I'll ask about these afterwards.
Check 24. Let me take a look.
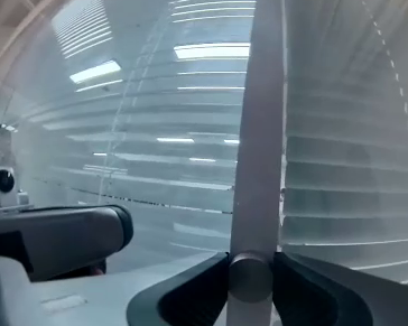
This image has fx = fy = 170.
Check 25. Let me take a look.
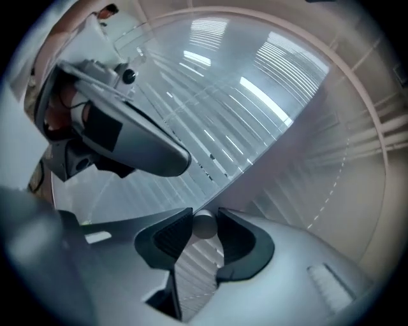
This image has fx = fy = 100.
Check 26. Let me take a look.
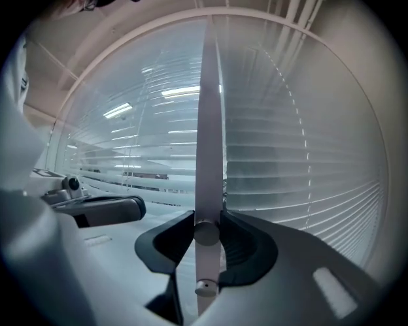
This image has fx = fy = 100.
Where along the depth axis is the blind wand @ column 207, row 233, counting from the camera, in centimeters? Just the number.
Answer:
9.7
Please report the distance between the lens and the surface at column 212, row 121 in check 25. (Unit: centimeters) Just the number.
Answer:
16.2
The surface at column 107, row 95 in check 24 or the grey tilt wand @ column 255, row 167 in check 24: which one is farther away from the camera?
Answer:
surface at column 107, row 95 in check 24
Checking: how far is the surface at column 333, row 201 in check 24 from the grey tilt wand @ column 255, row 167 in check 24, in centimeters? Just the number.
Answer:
8.2
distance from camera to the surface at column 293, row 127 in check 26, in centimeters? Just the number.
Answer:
13.7
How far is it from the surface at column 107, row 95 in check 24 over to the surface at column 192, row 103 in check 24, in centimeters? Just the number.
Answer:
14.5
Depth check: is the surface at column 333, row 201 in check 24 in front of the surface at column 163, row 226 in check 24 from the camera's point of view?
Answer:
yes
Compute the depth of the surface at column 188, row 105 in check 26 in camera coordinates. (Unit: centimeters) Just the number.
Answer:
18.2
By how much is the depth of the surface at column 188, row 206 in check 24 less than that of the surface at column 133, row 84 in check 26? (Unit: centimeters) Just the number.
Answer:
7.8
